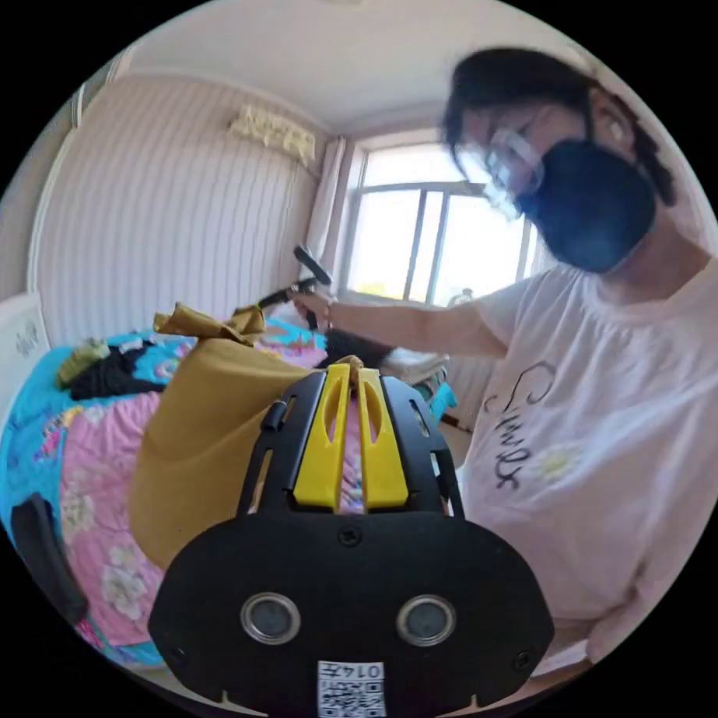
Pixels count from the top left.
[request] Give me the depth of point column 289, row 208. [cm] Round it.
[reply] Estimated at 231 cm.
[request] Which of these is closer to the viewer: point column 431, row 382 or point column 339, row 244?
[reply] Point column 431, row 382, by the look of it.
[request] Of point column 329, row 237 and point column 253, row 523, is the latter farther from the camera?
[reply] no
[request] Looking at this photo, what's the depth of point column 382, row 182 in cm? Round it.
[reply] Approximately 232 cm.
[request] What's the depth to point column 398, row 233 in cm? Round it.
[reply] I'd say 232 cm.
[request] Between point column 253, row 523 and point column 431, row 382, what's the distance in cm? Round it.
[reply] It's about 113 cm.
